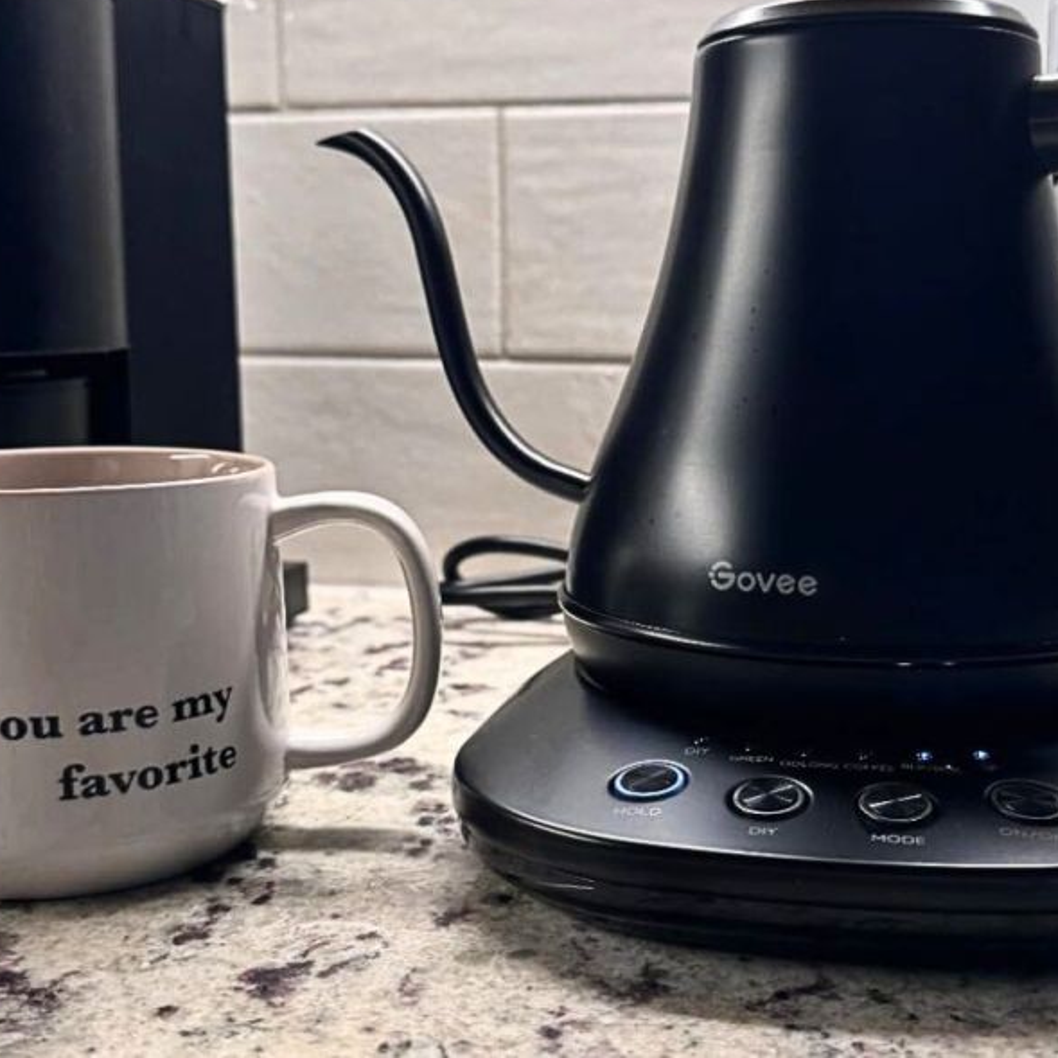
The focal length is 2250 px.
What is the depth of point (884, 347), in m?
0.530
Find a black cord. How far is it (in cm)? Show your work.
Location: (505, 584)
Edges: (444, 575), (561, 581)
Size in the image = √((561 - 444)² + (581 - 575)²) = 117 px
True size ≈ 4.3 cm
Depth = focal length · true size / size in the image = 2250 · 4.3 / 117 = 82.7 cm
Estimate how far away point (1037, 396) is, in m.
0.537
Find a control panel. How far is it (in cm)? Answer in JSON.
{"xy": [857, 823], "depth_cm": 49.3}
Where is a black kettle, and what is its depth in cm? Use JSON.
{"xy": [927, 351], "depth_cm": 53.0}
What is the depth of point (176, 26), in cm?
76.5
